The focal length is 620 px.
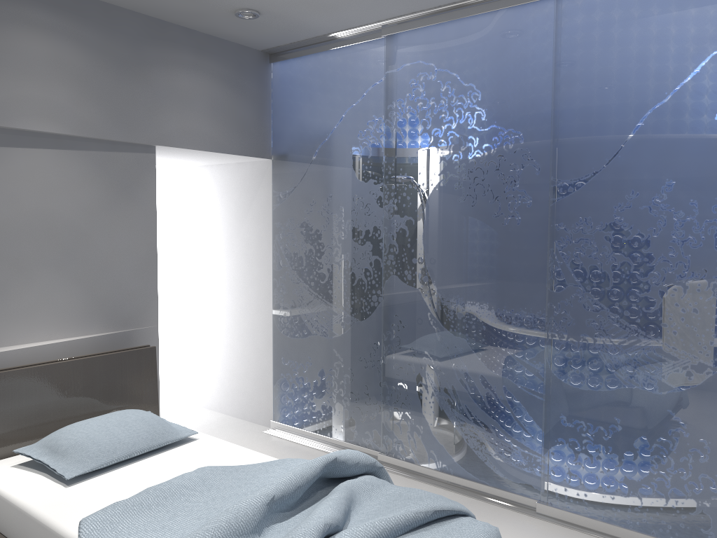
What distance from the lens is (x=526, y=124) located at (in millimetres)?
3243

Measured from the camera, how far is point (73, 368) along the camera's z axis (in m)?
3.21

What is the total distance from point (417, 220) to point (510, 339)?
0.89 m

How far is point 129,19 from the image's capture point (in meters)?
3.56

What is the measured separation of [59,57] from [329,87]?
1624mm

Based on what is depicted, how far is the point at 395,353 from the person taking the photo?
12.6 feet

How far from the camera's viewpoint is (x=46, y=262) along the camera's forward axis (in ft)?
10.8

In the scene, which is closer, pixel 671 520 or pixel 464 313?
pixel 671 520

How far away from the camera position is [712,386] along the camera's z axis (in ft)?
9.00

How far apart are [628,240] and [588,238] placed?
0.61ft

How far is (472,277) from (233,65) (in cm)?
217

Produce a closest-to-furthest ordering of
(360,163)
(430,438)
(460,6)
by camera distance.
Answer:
(460,6), (430,438), (360,163)

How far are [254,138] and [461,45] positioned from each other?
5.34 ft

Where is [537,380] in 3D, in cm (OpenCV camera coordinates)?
(94, 59, 328)

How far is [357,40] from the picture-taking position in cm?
394

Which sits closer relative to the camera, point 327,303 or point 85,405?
point 85,405

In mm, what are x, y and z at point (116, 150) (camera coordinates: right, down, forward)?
(-1392, -683, 3573)

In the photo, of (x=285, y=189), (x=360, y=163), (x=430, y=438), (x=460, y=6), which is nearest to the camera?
(x=460, y=6)

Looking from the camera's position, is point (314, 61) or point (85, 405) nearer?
point (85, 405)

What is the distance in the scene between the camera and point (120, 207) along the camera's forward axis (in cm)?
361

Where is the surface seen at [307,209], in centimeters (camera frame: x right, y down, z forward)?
(-35, -41, 429)

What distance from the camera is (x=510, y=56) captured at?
10.8ft

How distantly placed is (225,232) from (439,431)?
2310 mm
